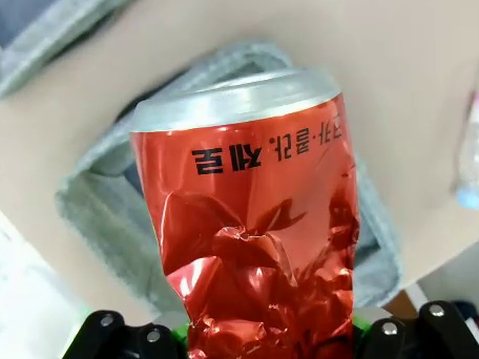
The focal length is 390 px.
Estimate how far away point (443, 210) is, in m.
0.407
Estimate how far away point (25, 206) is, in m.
0.377
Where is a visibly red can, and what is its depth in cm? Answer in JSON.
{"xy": [246, 161], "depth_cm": 8.2}
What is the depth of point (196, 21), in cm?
31.4
